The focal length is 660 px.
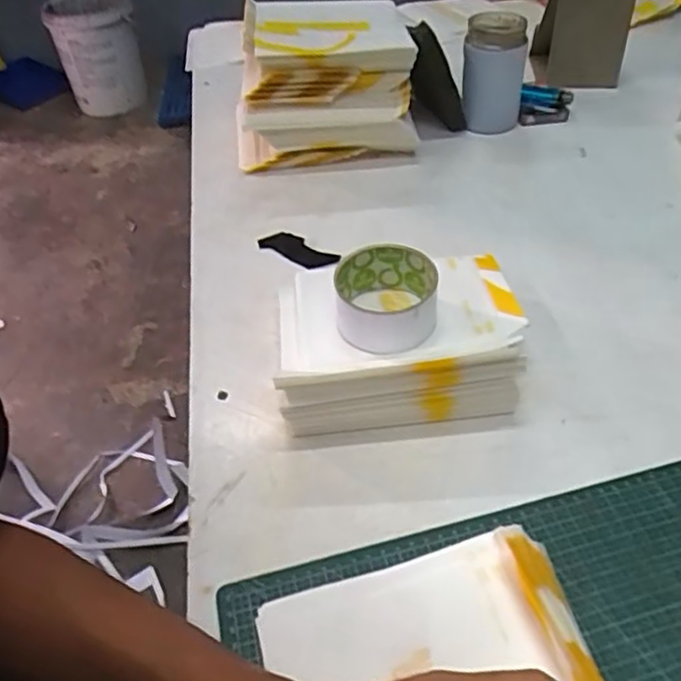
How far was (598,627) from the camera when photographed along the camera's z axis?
40.2cm

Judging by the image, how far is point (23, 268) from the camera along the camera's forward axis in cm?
197.7

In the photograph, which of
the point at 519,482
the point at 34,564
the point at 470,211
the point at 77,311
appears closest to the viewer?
the point at 34,564

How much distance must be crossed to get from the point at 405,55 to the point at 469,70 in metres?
0.129

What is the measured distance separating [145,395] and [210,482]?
3.535 feet

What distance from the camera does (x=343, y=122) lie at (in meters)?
0.808

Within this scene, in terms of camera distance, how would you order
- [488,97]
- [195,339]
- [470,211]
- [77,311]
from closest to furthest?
1. [195,339]
2. [470,211]
3. [488,97]
4. [77,311]

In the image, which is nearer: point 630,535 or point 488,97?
point 630,535

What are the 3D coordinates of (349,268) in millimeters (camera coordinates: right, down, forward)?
(8, -62, 558)

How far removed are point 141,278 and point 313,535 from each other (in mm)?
1617

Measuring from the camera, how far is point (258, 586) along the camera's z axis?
429 mm

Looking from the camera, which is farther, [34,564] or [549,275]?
[549,275]

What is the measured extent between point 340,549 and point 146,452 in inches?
39.86

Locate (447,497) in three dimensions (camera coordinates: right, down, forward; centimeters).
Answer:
(7.5, 11.0, 47.1)

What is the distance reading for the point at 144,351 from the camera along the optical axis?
163.4cm

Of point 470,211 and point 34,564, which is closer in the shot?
point 34,564

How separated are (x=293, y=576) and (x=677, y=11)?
1.257 m

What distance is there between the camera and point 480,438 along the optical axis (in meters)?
0.510

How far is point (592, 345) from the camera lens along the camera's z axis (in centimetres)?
58.0

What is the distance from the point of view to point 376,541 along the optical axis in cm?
44.5

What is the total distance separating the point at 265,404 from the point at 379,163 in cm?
42.5

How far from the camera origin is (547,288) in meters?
0.632

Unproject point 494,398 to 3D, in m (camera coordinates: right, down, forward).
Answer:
(0.117, 0.044, 0.504)
